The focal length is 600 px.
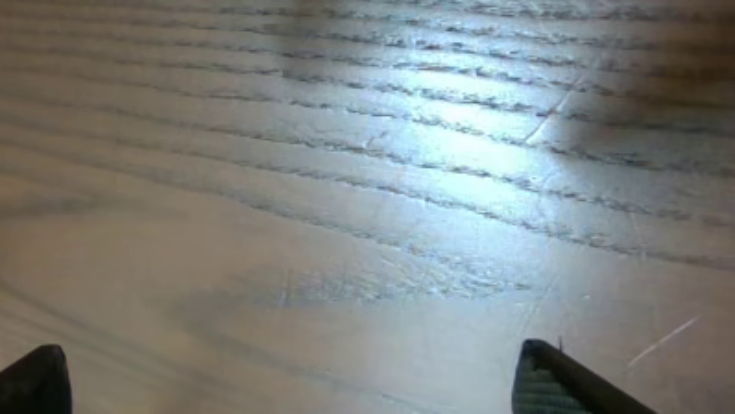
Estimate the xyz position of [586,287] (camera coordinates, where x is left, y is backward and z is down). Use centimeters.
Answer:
(-4.3, -12.8, 1.6)

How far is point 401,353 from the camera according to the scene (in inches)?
6.37

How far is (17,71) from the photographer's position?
0.135 m

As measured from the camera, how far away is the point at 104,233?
0.168 meters

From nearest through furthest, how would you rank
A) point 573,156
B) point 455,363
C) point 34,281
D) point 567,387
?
point 567,387, point 573,156, point 455,363, point 34,281

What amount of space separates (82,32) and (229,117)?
38mm

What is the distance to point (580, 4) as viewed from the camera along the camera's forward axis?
0.300ft

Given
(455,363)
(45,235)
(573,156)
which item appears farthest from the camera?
(45,235)

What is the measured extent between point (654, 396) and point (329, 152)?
0.090 m

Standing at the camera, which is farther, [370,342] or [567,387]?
[370,342]

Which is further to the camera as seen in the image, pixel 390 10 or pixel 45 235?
pixel 45 235

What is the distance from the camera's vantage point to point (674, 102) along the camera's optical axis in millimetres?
98

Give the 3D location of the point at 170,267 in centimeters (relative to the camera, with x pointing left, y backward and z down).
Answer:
(5.7, -16.8, 1.7)

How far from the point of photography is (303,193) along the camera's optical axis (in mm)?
134

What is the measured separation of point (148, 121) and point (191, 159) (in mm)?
13

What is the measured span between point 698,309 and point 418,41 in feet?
0.244

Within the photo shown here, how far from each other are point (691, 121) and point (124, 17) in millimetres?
104

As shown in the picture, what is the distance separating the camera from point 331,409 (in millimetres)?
192

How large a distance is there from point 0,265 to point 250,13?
15.6cm

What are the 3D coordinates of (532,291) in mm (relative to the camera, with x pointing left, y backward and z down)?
(-34, -133, 17)

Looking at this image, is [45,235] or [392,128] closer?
[392,128]

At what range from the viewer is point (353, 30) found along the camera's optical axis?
0.342ft

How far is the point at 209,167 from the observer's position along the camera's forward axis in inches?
5.40
